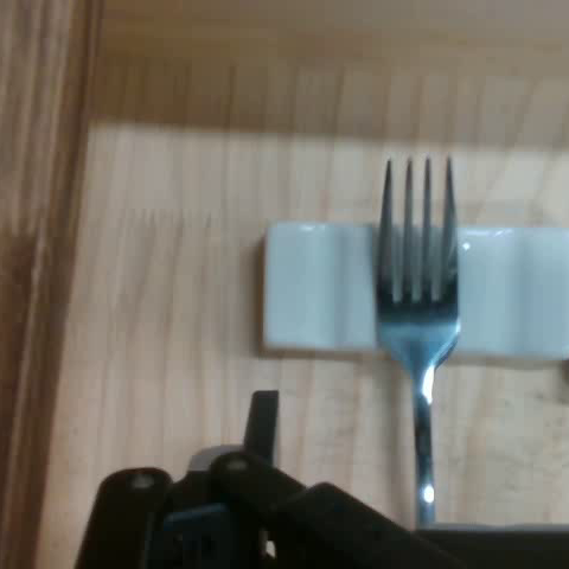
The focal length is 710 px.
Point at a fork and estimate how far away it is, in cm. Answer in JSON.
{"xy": [416, 279], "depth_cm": 24.4}
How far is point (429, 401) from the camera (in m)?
0.244
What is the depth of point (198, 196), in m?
0.276
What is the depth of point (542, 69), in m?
0.271
